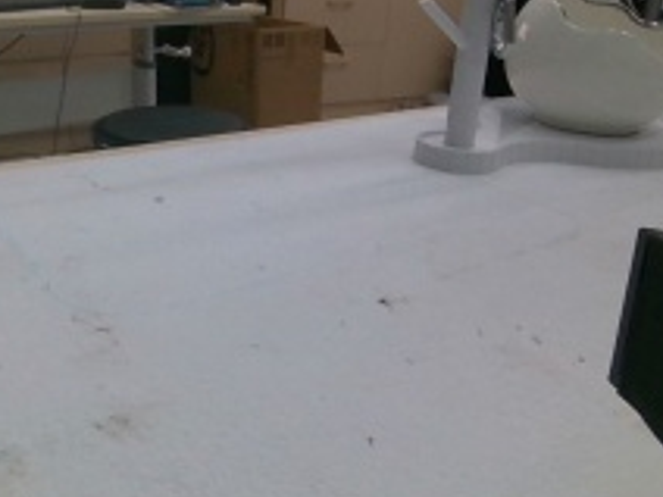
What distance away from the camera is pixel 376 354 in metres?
0.266

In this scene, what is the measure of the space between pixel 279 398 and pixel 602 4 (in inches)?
17.40

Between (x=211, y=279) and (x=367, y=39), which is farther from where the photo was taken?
(x=367, y=39)

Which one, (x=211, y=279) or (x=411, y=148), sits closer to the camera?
(x=211, y=279)

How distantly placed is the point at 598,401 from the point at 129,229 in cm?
23.7

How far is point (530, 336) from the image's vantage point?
29.3 cm

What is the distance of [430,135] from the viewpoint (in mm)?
523

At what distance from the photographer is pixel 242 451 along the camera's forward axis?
0.204m

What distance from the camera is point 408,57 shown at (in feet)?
9.511

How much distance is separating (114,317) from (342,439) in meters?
0.111

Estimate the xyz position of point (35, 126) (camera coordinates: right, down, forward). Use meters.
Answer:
(-0.867, -0.358, 1.873)

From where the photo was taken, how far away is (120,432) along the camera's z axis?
8.06 inches

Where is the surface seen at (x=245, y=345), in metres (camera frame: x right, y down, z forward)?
(-0.034, 0.037, 0.262)

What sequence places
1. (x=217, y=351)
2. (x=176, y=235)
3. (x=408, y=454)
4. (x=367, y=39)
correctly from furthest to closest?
(x=367, y=39) → (x=176, y=235) → (x=217, y=351) → (x=408, y=454)

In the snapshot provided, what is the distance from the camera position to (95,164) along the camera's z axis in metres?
0.467

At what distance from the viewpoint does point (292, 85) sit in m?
2.131

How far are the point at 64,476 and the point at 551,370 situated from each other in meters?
0.177

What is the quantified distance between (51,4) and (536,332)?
5.038ft

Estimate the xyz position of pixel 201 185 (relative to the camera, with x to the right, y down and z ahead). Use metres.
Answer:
(-0.087, -0.042, 0.444)

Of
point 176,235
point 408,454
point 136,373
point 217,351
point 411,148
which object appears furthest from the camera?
point 411,148

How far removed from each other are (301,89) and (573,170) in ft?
5.599

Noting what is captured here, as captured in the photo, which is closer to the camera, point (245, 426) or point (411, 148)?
point (245, 426)

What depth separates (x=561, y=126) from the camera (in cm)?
57.7
